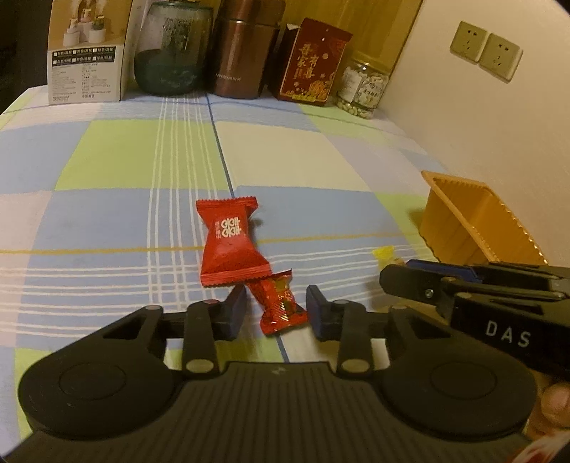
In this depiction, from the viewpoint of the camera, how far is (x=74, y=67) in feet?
0.82

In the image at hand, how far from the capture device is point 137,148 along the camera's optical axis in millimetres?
256

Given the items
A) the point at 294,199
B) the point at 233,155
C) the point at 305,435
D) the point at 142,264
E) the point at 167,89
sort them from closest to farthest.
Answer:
the point at 305,435 < the point at 142,264 < the point at 294,199 < the point at 233,155 < the point at 167,89

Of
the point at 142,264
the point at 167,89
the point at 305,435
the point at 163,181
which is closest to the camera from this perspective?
the point at 305,435

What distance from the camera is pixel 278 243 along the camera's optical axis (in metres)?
0.22

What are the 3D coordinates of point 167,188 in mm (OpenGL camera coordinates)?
(-100, 33, -227)

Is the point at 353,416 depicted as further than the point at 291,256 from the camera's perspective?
No

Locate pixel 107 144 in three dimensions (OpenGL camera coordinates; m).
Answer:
(-0.193, 0.092, -0.247)

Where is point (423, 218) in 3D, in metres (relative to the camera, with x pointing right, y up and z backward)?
(0.166, 0.008, -0.271)

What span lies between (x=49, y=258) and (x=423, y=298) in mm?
246

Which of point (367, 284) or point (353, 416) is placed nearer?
point (353, 416)

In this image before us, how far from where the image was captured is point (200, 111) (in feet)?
1.18

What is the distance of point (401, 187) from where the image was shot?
0.35 m

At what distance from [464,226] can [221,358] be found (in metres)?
0.23

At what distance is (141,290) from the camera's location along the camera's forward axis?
15.4 centimetres

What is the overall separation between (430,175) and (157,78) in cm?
40.5

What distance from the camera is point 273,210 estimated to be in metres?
0.24

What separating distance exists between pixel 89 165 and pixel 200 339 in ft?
0.79

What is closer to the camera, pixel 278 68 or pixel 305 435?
pixel 305 435

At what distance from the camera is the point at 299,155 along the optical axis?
0.33m

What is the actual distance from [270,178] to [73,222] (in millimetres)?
198

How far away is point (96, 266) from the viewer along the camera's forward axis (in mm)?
152

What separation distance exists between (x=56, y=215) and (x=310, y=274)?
218mm
